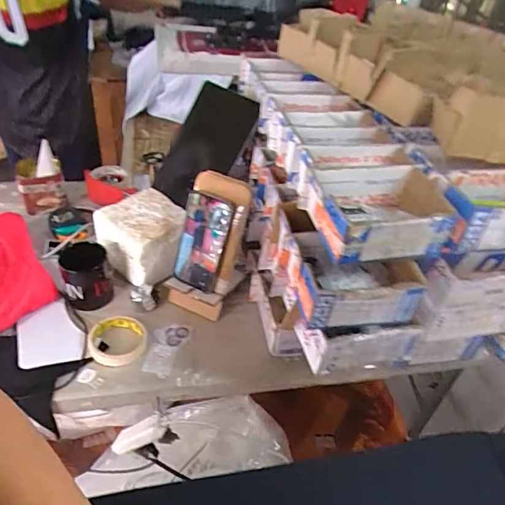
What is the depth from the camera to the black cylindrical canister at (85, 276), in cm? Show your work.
Edge pixels: (77, 242), (93, 310)
Physical size across the line of sight ≈ 12.3 cm
Size in the image = √((93 - 77)² + (310 - 242)²) = 70 px
Focal length ≈ 450 px
Distance from the camera = focal length · physical size / size in the image = 450 · 12.3 / 70 = 79.1 cm
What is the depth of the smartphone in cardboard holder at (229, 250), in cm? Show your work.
Edge pixels: (235, 178), (195, 314)
Physical size across the line of sight ≈ 24.3 cm
Size in the image = √((235 - 195)² + (314 - 178)²) = 142 px
Distance from the camera = focal length · physical size / size in the image = 450 · 24.3 / 142 = 77.0 cm
